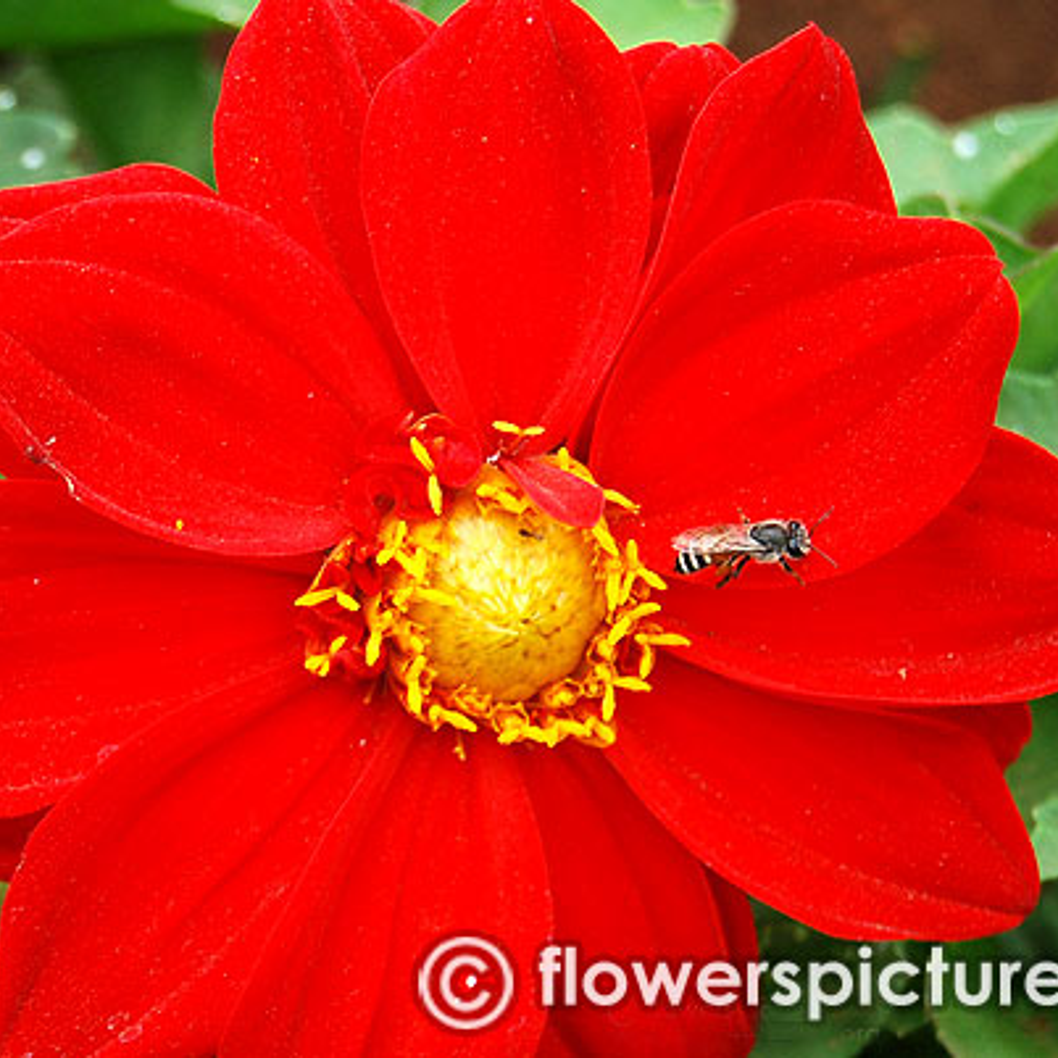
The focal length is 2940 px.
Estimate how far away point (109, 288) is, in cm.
18.3
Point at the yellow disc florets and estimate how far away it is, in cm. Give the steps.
Pixel: (490, 614)
Edges: (306, 593), (682, 640)
Span in the image = √((682 - 306)² + (640 - 593)²) = 379 px
Real span ≈ 2.5 cm
Depth = focal length · real span / span in the image = 2940 · 2.5 / 379 = 19.4 cm
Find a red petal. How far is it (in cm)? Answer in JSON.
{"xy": [30, 646], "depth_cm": 18.8}
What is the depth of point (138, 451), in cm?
18.5
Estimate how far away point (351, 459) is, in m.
0.193
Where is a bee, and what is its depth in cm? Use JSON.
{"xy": [746, 546], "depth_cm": 18.8}
